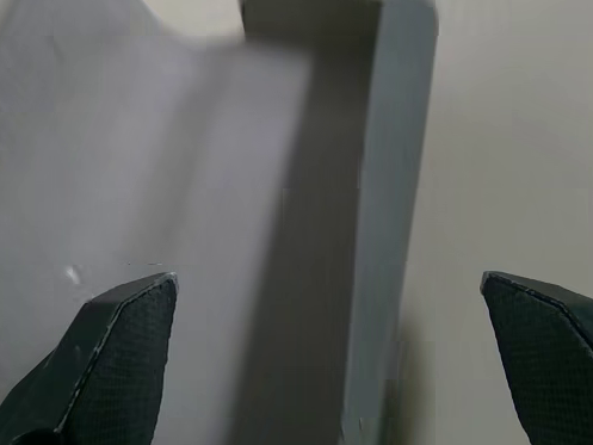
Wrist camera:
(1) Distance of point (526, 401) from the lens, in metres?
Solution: About 0.082 m
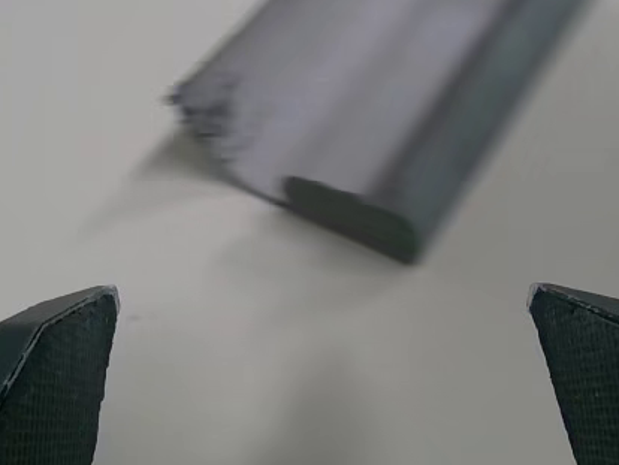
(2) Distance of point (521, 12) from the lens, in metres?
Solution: About 0.211 m
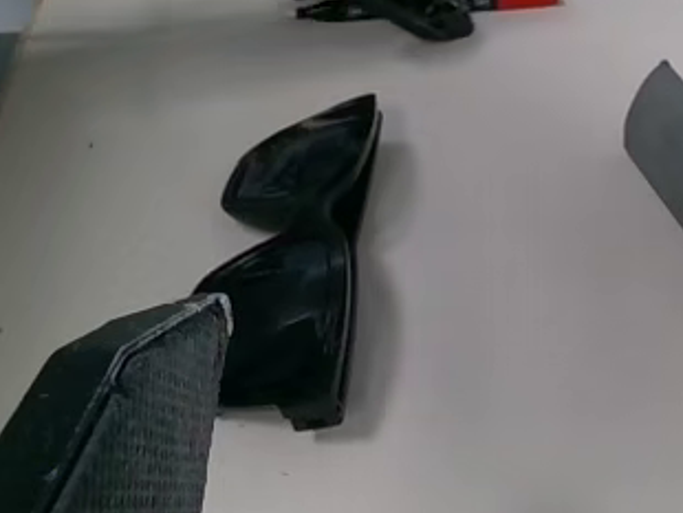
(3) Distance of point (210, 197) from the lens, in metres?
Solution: About 0.308 m
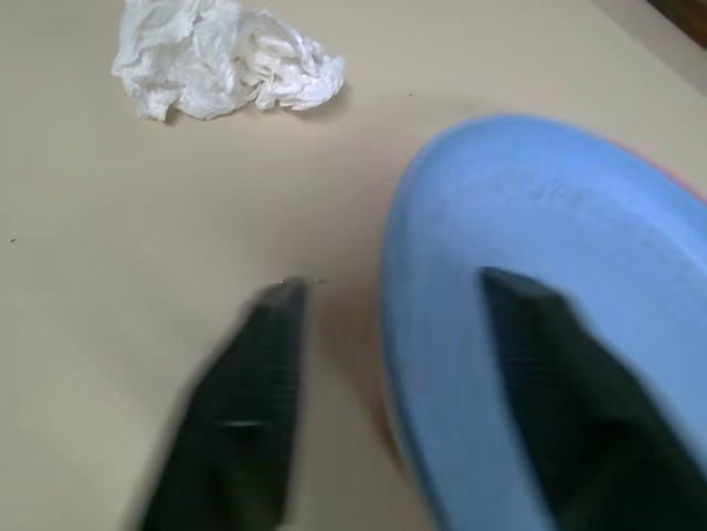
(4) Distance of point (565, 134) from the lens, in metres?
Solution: About 0.178 m
